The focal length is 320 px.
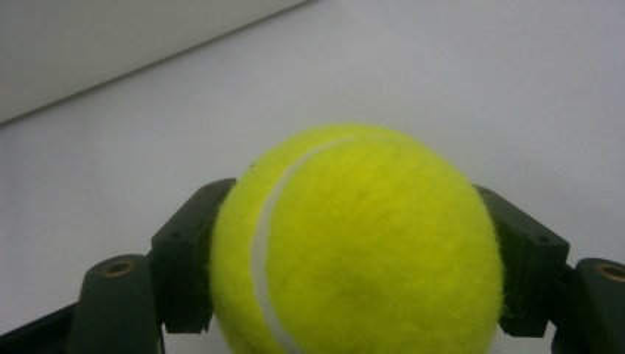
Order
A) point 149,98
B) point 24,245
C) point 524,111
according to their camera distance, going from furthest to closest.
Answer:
point 149,98 → point 524,111 → point 24,245

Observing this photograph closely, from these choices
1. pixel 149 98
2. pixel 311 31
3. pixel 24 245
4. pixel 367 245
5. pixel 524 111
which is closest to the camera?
pixel 367 245

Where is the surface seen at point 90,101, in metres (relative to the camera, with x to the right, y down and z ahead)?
(-0.137, -0.047, 0.196)

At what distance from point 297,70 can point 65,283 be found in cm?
16.0

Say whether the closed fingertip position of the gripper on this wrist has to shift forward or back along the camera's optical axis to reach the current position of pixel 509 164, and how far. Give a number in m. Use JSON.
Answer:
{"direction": "forward", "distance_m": 0.035}

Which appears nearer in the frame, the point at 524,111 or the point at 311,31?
the point at 524,111

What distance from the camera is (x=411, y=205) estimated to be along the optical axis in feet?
0.206

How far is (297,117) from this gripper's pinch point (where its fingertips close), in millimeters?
76

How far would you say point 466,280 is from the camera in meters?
0.062

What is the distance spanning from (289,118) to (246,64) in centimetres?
6.0

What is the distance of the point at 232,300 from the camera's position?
2.47 inches

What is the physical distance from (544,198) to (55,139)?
0.250 meters

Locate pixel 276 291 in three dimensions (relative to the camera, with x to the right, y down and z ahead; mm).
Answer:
(-7, 21, 60)

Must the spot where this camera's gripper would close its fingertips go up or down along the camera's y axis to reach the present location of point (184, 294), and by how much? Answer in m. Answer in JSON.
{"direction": "down", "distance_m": 0.018}

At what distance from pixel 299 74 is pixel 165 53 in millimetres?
90

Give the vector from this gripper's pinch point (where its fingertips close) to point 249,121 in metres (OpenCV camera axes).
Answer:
(-0.043, -0.037, 0.064)

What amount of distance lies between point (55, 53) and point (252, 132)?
117 millimetres

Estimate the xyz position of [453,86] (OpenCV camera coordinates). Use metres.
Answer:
(0.080, -0.051, 0.181)

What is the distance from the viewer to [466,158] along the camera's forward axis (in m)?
0.152

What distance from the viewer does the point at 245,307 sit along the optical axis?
6.1 centimetres

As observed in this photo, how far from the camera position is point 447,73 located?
18.8 centimetres

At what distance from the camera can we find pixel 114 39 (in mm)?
185

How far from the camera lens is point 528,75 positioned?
0.595 feet

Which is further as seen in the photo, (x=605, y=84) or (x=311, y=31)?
(x=311, y=31)

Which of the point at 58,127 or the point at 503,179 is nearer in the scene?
the point at 503,179

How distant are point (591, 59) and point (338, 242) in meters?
0.216

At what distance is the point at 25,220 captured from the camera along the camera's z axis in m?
0.150
